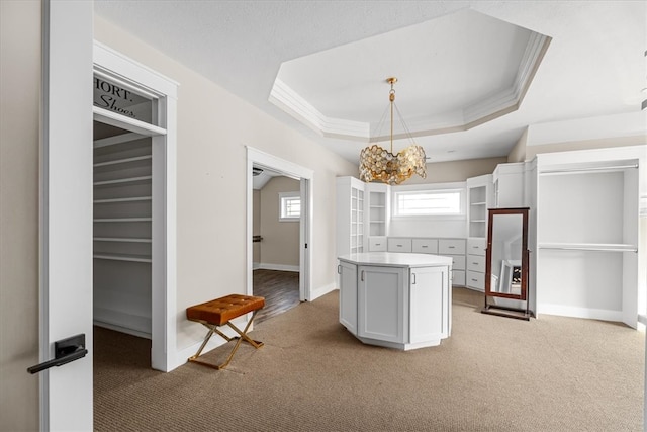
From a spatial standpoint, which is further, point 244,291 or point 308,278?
point 308,278

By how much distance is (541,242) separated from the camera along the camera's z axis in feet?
14.1

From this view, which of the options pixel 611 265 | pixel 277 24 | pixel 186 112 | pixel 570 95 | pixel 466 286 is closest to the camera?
pixel 277 24

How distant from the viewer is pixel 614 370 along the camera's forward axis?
8.75 ft

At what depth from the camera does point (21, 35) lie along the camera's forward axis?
785 millimetres

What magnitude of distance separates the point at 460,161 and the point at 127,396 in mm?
6789

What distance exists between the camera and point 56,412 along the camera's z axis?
31.1 inches

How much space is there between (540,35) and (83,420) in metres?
3.69

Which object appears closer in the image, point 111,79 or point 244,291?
point 111,79

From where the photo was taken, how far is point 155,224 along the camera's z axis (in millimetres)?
2627

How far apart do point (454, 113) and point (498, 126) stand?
25.8 inches

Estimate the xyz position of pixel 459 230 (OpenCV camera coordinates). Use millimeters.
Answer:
(2948, 307, 6516)

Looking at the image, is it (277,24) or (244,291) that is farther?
(244,291)

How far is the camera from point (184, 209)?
2.79m

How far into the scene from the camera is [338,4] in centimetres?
200

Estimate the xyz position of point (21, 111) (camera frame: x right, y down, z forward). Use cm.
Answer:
(-79, -27, 79)

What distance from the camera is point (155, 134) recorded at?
255 centimetres

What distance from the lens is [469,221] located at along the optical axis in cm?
613

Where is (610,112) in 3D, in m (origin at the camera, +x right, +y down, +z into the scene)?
(3.69, -1.33, 3.87)

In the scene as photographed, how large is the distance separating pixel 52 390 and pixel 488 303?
546 centimetres

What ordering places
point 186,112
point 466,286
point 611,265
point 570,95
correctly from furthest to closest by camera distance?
1. point 466,286
2. point 611,265
3. point 570,95
4. point 186,112

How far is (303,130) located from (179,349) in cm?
327

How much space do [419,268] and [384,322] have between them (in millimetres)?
654
